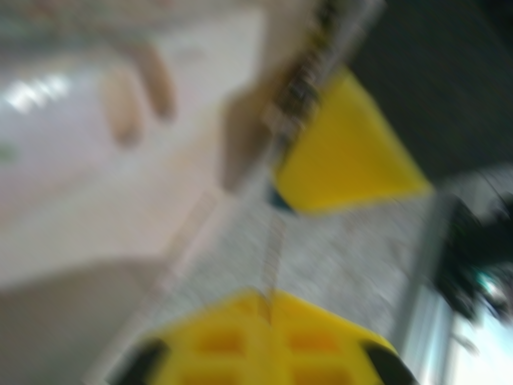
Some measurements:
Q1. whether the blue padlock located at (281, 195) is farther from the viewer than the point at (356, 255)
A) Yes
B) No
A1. B)

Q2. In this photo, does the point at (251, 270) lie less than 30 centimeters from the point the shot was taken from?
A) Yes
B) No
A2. A)

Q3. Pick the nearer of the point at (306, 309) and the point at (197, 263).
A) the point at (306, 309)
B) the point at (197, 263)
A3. A)

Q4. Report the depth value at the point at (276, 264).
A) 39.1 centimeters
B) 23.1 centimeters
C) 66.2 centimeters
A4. B)

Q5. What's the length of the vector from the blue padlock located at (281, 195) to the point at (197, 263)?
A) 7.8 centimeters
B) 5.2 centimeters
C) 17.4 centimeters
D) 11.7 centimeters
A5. D)

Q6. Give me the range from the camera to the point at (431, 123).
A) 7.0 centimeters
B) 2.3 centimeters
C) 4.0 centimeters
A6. A)

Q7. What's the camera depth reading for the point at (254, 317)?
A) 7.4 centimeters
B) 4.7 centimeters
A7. A)

